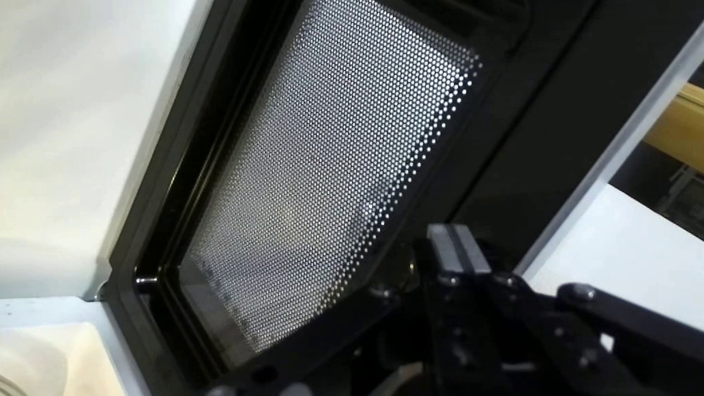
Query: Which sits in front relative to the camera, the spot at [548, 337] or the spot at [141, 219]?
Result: Between the spot at [548, 337] and the spot at [141, 219], the one more in the foreground is the spot at [548, 337].
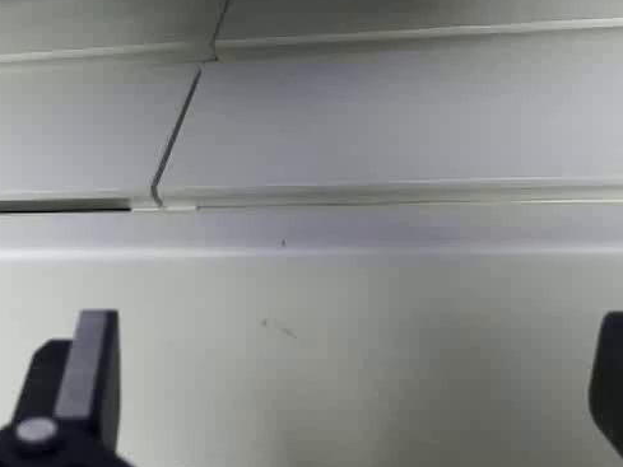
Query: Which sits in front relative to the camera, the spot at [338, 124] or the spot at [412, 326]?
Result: Between the spot at [338, 124] and the spot at [412, 326], the one more in the foreground is the spot at [412, 326].
